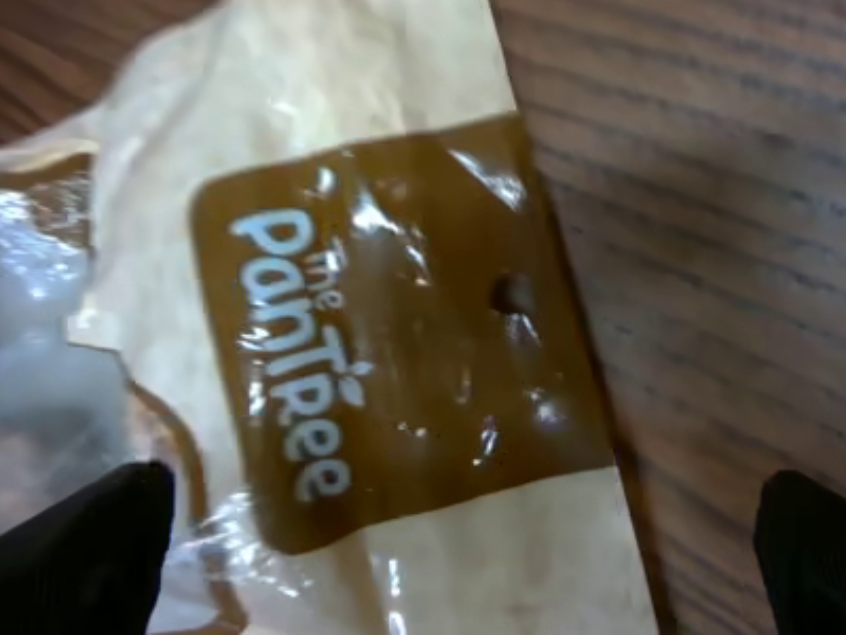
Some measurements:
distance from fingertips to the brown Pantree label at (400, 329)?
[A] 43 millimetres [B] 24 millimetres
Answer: [A] 43 millimetres
